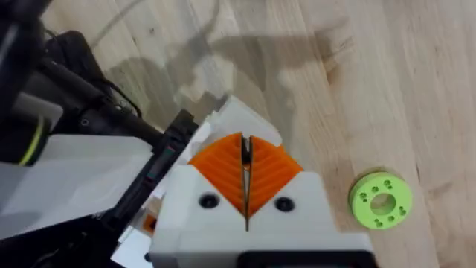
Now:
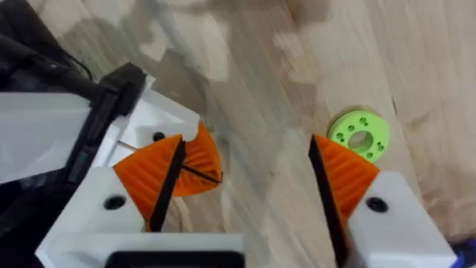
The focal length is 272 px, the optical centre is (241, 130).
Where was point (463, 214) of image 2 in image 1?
out of view
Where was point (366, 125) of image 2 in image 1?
[390, 188]
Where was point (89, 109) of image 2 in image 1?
[151, 153]
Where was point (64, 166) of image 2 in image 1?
[113, 207]
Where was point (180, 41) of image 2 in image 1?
[219, 87]
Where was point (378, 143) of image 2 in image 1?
[401, 207]
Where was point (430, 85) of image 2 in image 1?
[454, 155]
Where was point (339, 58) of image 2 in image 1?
[368, 120]
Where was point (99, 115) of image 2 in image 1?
[160, 160]
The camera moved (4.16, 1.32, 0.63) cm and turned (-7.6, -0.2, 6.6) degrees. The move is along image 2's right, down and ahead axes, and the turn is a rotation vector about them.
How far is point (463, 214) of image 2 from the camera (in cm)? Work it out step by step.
Same point in image 1: out of view, so can't triangulate
Depth ~ 48.7 cm
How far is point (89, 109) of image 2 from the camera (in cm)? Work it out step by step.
Same point in image 1: (151, 153)
Lens distortion: small
With the camera's turn undone = (151, 153) rotated by (7.6, 0.2, -6.6) degrees = (154, 127)
Shift in x = 154 - 89 = 65 px
Pixels from centre = 154 - 241 = -87 px
Depth = (focal length * move right - pixels from centre * move ahead) / shift = (272 * 4.16 - (-87) * 0.63) / 65 = (1131.52 - (-54.81)) / 65 = 1186.33 / 65 = 18.3 cm
